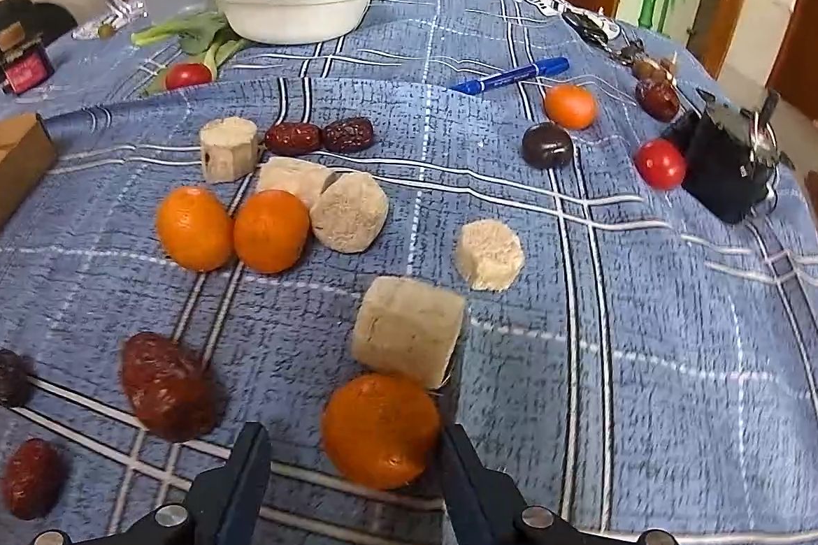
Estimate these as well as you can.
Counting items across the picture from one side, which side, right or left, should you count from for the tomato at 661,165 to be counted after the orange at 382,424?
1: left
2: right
1
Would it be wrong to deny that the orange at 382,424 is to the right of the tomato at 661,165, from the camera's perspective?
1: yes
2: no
2
